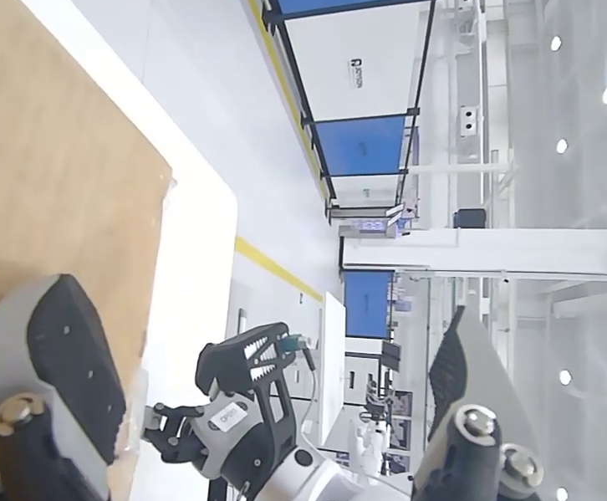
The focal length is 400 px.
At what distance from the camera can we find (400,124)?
4094 mm

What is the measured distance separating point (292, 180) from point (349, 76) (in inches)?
37.03

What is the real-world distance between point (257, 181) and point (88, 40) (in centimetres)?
246.2

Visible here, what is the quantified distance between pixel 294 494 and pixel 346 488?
51mm

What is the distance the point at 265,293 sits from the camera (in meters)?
3.00

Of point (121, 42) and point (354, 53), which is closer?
point (121, 42)

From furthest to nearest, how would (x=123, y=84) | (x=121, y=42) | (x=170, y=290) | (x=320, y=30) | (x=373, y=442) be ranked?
(x=320, y=30) > (x=373, y=442) > (x=121, y=42) > (x=170, y=290) > (x=123, y=84)

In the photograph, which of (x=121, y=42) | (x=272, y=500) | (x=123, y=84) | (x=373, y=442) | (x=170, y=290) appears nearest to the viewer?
(x=272, y=500)

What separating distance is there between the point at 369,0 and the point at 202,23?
50.88 inches

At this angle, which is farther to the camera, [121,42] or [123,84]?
[121,42]

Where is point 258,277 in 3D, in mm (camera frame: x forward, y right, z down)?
(2840, -312, 191)

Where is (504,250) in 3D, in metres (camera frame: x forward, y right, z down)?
(5.425, 2.568, 0.014)

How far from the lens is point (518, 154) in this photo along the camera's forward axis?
20.308 feet

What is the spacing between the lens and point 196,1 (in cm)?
185.4

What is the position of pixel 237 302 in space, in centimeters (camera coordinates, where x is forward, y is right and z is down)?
(241.9, -40.1, 31.8)

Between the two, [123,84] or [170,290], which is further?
[170,290]

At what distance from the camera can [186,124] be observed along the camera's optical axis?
180.8 cm

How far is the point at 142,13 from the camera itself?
1.45m

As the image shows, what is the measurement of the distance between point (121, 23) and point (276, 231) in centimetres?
205.1

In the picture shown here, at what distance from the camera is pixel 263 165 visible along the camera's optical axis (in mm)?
2917

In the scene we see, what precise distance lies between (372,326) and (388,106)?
3.92 metres

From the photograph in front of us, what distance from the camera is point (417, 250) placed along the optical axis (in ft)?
19.37

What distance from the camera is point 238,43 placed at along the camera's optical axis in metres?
2.36
